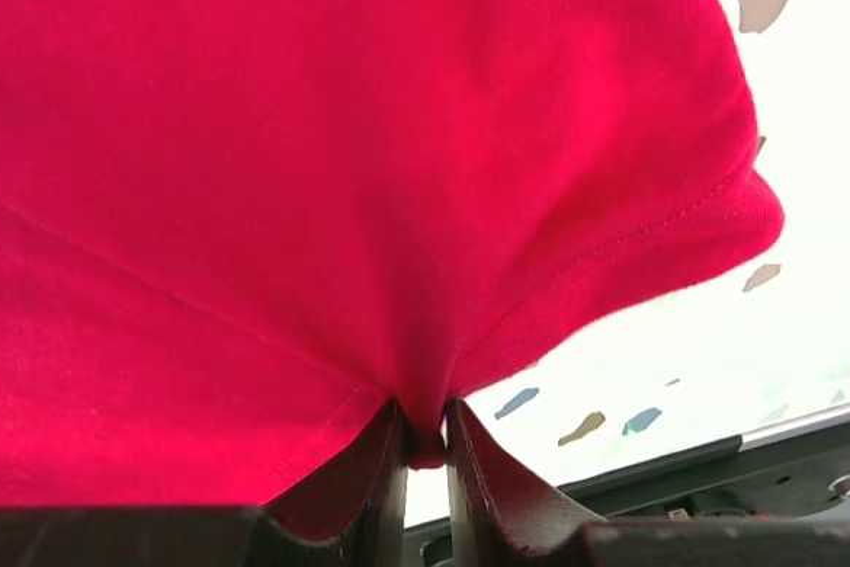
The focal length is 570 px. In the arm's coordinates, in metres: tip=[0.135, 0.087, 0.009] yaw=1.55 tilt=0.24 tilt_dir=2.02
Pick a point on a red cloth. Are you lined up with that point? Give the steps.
Red cloth: pixel (256, 212)
Spot straight below the gripper: (426, 413)
Error right in the image ≈ -0.030 m
Error up in the image ≈ 0.061 m
Image right, in the arm's axes = (cos(yaw), sin(yaw)) = (cos(1.55), sin(1.55)) = (0.021, 1.000)
Image up, in the arm's axes = (-sin(yaw), cos(yaw)) = (-1.000, 0.021)
Move = error right × image right + error up × image up = -0.030 × (0.021, 1.000) + 0.061 × (-1.000, 0.021) = (-0.062, -0.029) m
Target = tip + move = (0.135, 0.087) + (-0.062, -0.029) = (0.073, 0.058) m
Length of the move = √((-0.062)² + (-0.029)²) = 0.068 m
Lined up (within 0.02 m)? 0.068 ≥ 0.02, so no
